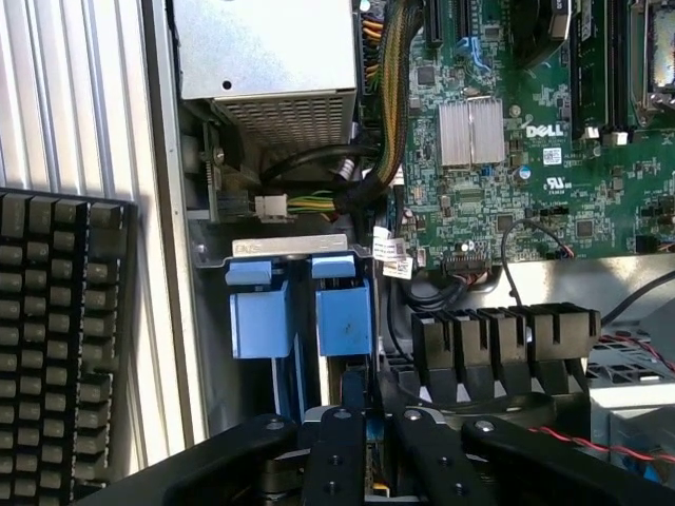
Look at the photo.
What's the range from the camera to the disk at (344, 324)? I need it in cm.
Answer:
16.4 cm
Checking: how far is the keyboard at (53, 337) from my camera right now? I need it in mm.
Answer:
291 mm
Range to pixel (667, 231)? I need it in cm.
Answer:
29.9 cm
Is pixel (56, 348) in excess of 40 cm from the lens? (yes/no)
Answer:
no
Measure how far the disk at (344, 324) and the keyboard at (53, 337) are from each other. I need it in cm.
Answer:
24.2 cm
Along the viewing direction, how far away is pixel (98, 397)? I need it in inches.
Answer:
11.5 in
